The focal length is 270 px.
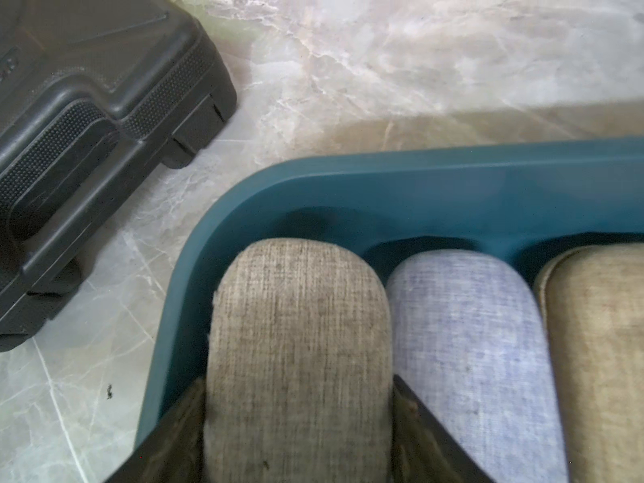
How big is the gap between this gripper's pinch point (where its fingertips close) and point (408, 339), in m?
0.049

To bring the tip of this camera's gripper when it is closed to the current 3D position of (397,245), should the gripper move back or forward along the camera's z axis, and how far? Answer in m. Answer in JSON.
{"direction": "forward", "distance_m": 0.042}

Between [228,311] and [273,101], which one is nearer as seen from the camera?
[228,311]

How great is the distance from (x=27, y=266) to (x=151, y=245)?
0.207 feet

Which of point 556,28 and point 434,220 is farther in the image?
point 556,28

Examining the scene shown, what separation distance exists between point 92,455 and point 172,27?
23.3cm

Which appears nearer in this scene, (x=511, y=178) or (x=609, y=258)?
(x=511, y=178)

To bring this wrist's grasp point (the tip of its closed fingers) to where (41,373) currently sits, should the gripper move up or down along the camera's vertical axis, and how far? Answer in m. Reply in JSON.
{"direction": "down", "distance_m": 0.033}

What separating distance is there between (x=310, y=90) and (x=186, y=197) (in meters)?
0.114

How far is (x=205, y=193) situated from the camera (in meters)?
0.184

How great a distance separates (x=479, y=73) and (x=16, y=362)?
359 millimetres

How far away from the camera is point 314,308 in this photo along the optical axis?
0.082 metres

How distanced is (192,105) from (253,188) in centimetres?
10.0

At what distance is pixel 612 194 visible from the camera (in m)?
0.099

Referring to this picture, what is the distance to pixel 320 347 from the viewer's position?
0.262 ft

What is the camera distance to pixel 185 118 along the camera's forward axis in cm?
16.0

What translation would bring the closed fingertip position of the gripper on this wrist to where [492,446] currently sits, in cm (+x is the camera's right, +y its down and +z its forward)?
(6.6, 1.6, 0.3)

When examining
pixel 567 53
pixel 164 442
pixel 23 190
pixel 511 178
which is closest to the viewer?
pixel 164 442

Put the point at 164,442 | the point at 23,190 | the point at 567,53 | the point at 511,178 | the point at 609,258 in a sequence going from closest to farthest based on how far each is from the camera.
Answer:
the point at 164,442
the point at 511,178
the point at 609,258
the point at 23,190
the point at 567,53

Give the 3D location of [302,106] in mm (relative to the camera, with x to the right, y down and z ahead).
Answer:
(-15, -90, 192)

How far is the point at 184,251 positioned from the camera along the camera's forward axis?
95mm

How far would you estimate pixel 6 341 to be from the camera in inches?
6.01

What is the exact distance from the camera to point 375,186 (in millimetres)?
100

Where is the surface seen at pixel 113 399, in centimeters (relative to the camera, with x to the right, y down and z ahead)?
(-12.8, 9.1, 15.6)

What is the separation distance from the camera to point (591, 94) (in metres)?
0.169

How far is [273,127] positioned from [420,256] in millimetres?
130

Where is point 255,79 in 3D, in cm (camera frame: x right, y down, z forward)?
(-5.1, -11.6, 20.3)
